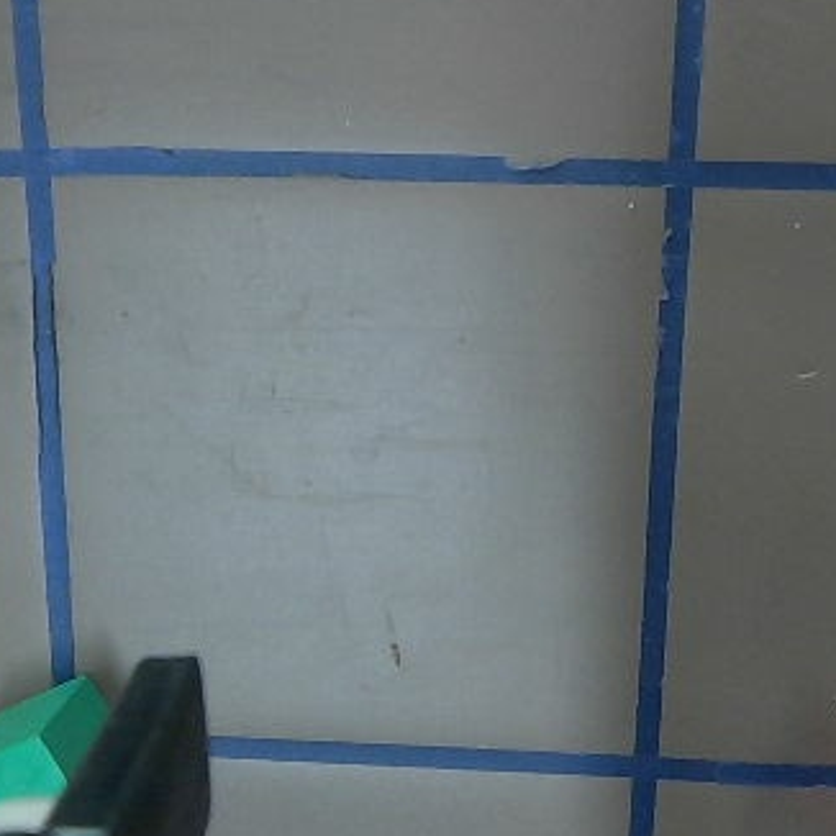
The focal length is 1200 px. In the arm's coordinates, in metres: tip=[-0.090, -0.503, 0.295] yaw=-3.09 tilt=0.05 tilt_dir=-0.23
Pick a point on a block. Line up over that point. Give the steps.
Block: pixel (26, 752)
Going straight down, the gripper lands at: (561, 339)
Gap right in the image ≈ -0.201 m
Gap up in the image ≈ -0.149 m
Image right, in the arm's axes = (cos(yaw), sin(yaw)) = (cos(-3.09), sin(-3.09)) = (-0.999, -0.052)
Image up, in the arm's axes = (-sin(yaw), cos(yaw)) = (0.052, -0.999)
Move = gap right · image right + gap up · image up = -0.201 · (-0.999, -0.052) + (-0.149) · (0.052, -0.999) = (0.193, 0.159) m
New position = tip + move = (-0.090, -0.503) + (0.193, 0.159) = (0.103, -0.344) m
Length of the move = √(0.193² + 0.159²) = 0.250 m
Lined up already (within 0.02 m)? 0.250 ≥ 0.02, so no
